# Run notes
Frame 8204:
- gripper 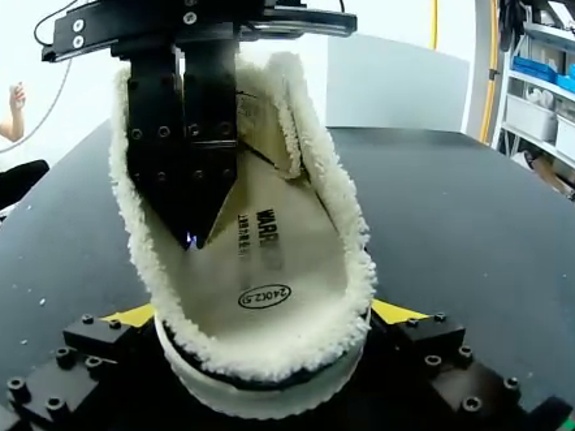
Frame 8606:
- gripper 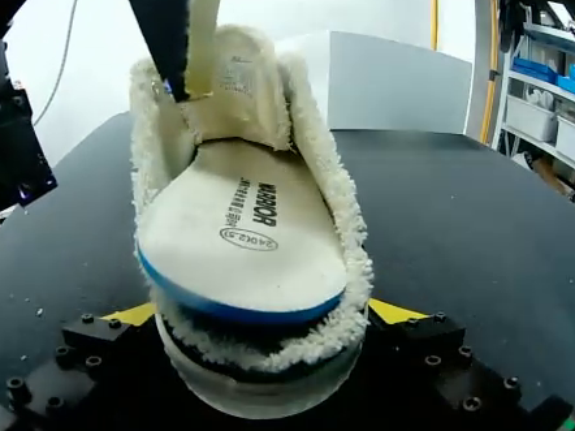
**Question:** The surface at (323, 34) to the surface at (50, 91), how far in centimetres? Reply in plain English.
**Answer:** It's about 155.0 cm.

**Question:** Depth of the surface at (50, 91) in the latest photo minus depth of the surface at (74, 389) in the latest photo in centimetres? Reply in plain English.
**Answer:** Depth difference is 91.7 cm.

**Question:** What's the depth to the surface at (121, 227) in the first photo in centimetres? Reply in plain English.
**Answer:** 16.3 cm from the camera.

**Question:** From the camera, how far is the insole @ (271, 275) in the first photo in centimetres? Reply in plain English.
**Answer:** Somewhere near 9.8 cm.

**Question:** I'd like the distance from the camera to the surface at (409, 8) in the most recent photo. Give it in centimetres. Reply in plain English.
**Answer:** Around 130.5 cm.

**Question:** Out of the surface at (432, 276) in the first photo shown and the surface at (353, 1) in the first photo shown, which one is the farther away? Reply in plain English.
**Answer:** My answer is the surface at (353, 1) in the first photo shown.

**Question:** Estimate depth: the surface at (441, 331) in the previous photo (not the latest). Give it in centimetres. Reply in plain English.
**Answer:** That's 6.7 cm.

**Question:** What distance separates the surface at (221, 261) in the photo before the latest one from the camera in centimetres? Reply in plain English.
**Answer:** About 10.2 cm.

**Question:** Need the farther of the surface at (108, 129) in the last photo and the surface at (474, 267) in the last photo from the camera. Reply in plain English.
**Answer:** The surface at (108, 129) in the last photo lies farther out.

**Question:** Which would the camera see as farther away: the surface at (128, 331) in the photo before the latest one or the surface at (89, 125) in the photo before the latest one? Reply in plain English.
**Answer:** Farther: the surface at (89, 125) in the photo before the latest one

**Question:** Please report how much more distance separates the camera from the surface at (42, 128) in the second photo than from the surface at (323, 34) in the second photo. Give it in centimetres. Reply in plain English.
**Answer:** 72.6 cm, approximately.

